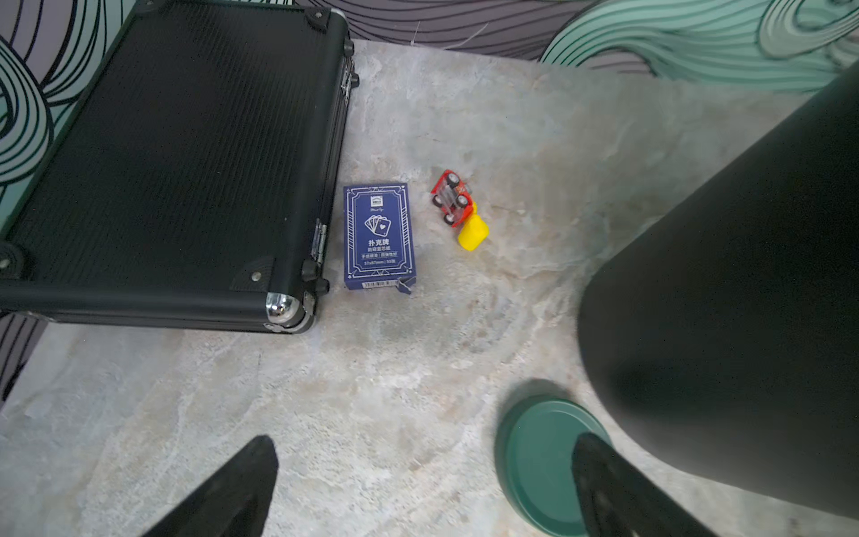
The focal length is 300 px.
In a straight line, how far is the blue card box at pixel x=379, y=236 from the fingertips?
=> 189 mm
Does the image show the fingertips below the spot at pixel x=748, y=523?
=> no
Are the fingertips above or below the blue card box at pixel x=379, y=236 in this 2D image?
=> below
